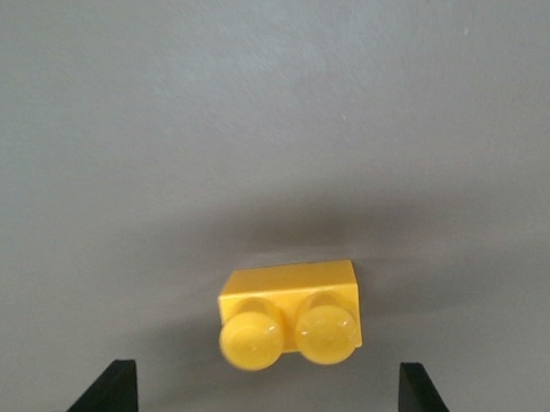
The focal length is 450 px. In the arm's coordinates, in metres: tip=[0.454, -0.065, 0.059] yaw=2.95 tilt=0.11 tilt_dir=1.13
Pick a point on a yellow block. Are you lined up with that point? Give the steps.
Yellow block: at (290, 308)
Where the gripper would land: (274, 342)
Error right in the picture: about 0.007 m
Error up in the picture: about 0.010 m
Picture right, in the arm's axes = (cos(yaw), sin(yaw)) = (cos(2.95), sin(2.95)) = (-0.982, 0.190)
Picture up, in the arm's axes = (-sin(yaw), cos(yaw)) = (-0.190, -0.982)
Move = error right * picture right + error up * picture up = 0.007 * (-0.982, 0.190) + 0.010 * (-0.190, -0.982) = (-0.009, -0.008) m
Goal = tip + move = (0.454, -0.065) + (-0.009, -0.008) = (0.445, -0.073) m
Length of the move = sqrt((-0.009)^2 + (-0.008)^2) = 0.012 m
Lined up (within 0.02 m)? 0.012 < 0.02, so yes
